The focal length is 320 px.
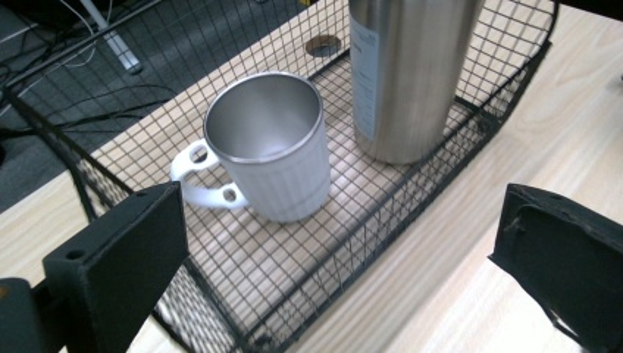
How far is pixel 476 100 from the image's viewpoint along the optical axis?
35.2 centimetres

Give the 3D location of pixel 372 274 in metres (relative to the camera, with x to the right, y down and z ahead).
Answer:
(0.051, 0.081, 0.265)

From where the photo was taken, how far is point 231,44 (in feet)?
4.929

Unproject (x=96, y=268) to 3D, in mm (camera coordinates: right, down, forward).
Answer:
(-38, 16, 57)

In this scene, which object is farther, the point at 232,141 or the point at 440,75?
the point at 232,141

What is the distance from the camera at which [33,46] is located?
164.4cm

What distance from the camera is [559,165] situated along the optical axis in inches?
11.76

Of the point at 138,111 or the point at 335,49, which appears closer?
the point at 335,49

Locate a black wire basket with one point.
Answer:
(410, 191)

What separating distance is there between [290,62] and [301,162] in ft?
0.825

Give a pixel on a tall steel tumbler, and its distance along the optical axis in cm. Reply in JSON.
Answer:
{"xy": [407, 72], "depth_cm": 21.8}

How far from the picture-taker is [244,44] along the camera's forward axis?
4.877 feet

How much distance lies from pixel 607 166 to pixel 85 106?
1715 millimetres

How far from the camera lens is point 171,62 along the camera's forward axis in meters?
1.479

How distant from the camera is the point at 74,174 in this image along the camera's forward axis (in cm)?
15.6

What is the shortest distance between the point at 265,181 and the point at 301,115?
0.075 metres

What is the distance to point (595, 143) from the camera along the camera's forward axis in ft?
1.006

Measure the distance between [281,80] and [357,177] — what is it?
0.120 m

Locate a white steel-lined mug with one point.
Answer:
(271, 150)

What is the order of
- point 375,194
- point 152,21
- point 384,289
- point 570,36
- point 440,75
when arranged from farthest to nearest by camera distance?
point 152,21, point 570,36, point 375,194, point 384,289, point 440,75
